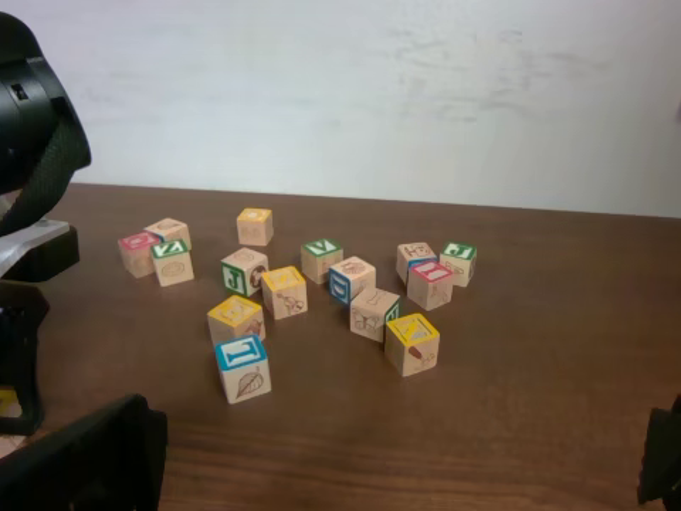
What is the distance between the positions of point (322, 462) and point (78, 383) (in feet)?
0.61

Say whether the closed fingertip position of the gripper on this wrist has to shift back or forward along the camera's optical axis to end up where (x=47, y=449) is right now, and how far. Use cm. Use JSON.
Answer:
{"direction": "back", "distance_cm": 2.4}

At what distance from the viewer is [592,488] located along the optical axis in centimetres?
25.4

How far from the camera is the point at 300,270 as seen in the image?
469 mm

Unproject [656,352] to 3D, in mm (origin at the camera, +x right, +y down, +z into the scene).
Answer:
(257, 79, 351)

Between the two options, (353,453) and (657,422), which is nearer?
(657,422)

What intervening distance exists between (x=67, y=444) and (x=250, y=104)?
561mm

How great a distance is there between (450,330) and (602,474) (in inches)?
6.00

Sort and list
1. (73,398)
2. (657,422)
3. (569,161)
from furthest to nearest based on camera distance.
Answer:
(569,161)
(73,398)
(657,422)

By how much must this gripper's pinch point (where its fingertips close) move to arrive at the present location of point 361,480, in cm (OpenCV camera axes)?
(0.4, 9.6, 17.2)

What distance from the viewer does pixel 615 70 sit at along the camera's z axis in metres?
0.50

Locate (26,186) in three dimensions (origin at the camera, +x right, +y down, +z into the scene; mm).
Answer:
(-134, -30, 209)

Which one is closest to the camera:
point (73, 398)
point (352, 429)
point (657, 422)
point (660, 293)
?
point (657, 422)

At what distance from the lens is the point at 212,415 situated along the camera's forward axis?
1.021 ft

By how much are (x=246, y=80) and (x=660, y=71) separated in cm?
48.9

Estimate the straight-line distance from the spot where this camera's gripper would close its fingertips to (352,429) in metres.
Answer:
0.22

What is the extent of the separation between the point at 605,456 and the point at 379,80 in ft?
1.48

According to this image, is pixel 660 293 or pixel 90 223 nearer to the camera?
pixel 660 293

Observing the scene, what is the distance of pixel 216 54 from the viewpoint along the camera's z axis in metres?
0.56

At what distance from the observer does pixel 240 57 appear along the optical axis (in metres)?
0.56

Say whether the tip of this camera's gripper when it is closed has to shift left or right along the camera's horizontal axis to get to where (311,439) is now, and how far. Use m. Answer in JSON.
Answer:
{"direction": "left", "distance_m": 0.026}

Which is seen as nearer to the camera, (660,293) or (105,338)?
(105,338)

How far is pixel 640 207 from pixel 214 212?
556mm

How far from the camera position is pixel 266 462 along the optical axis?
279 millimetres

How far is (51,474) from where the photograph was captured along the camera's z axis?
6.7cm

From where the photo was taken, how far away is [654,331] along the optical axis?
1.227ft

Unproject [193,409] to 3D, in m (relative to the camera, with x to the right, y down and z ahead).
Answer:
(-0.097, 0.103, 0.316)
